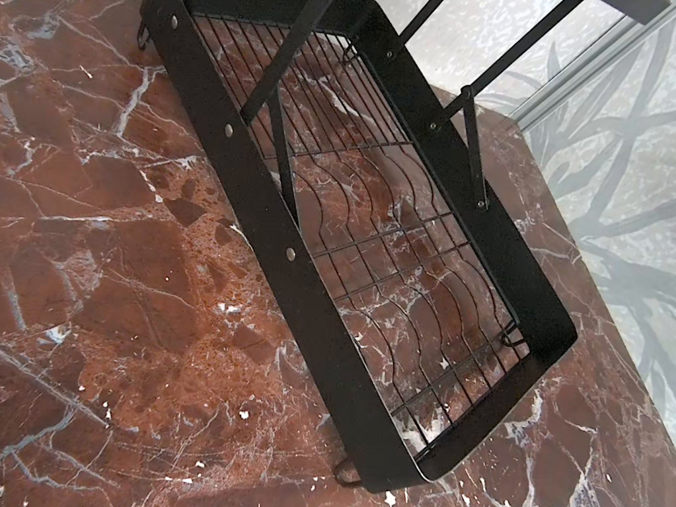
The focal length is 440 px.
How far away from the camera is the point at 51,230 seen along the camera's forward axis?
259 millimetres

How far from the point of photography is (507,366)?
49.1 cm

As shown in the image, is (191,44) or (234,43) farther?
(234,43)

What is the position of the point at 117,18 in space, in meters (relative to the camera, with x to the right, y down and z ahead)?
(-0.194, -0.191, 0.379)

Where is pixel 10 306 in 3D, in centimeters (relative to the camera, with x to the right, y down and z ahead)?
(-18.4, 2.7, 22.5)

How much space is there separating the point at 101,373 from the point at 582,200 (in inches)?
31.75

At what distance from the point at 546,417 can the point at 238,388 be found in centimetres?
35.9

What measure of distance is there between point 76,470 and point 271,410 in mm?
125

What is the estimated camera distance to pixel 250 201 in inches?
12.32

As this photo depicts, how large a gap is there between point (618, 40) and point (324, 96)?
53.8cm

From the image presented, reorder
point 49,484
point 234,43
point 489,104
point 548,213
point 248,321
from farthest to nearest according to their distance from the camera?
point 489,104, point 548,213, point 234,43, point 248,321, point 49,484

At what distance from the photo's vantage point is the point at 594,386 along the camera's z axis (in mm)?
587

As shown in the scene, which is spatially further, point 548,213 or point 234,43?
point 548,213

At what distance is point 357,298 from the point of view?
1.313 ft

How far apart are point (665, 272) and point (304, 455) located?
664mm

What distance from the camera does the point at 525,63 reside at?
0.80 m

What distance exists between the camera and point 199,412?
26.5 centimetres

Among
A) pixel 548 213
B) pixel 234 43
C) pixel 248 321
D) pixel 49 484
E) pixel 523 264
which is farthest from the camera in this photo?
pixel 548 213

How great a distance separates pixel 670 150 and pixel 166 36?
0.73 metres

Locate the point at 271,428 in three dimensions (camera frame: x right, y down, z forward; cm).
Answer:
(-4.6, 11.1, 29.0)

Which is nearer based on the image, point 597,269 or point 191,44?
point 191,44

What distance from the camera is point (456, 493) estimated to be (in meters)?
0.36

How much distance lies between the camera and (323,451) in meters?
0.31
